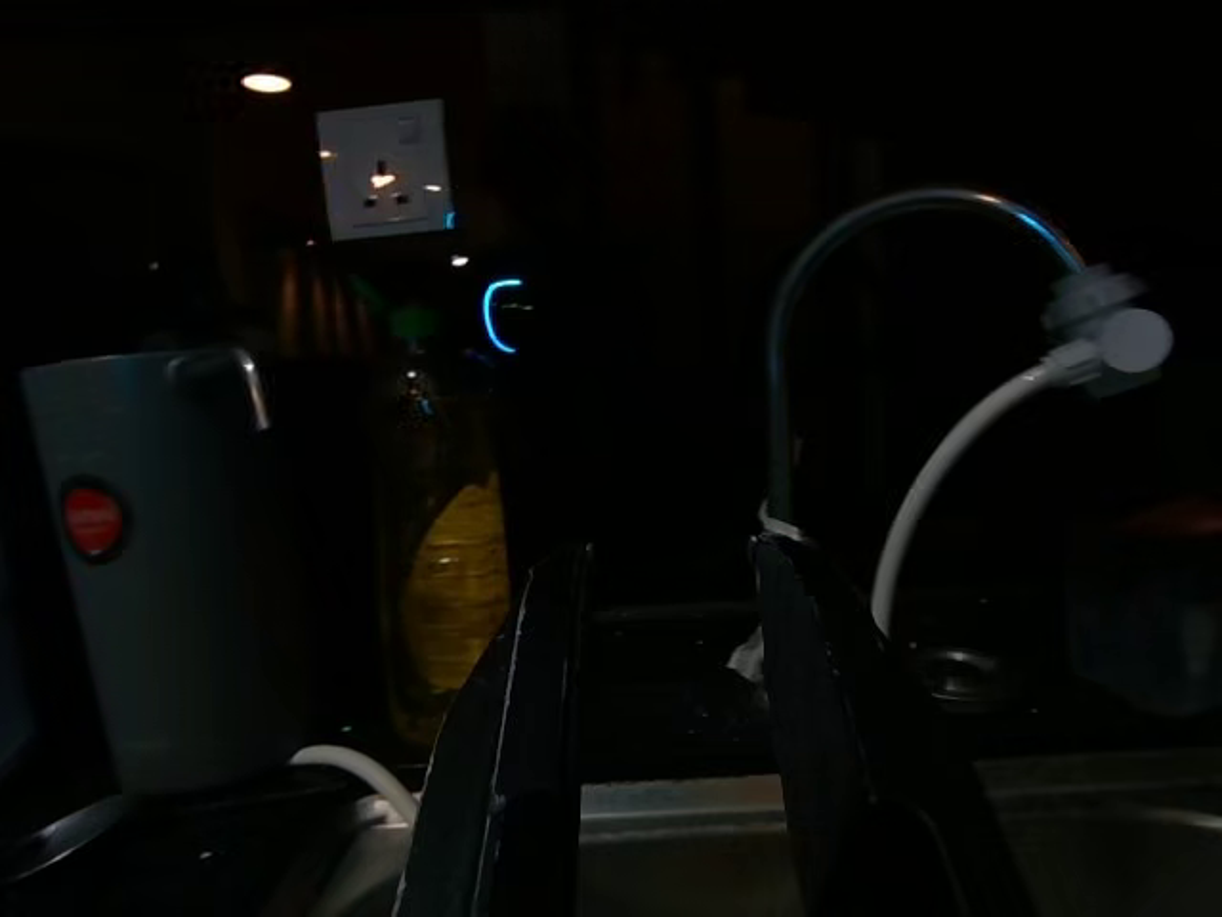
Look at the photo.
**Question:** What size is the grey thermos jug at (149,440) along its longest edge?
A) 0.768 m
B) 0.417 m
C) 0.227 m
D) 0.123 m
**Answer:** C

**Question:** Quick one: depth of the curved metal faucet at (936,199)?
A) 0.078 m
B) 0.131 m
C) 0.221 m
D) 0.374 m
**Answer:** D

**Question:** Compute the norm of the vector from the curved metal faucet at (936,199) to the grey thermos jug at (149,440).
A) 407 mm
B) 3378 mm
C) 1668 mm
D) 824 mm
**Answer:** A

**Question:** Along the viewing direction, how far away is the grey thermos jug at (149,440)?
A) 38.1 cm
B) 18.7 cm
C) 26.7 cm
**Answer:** A

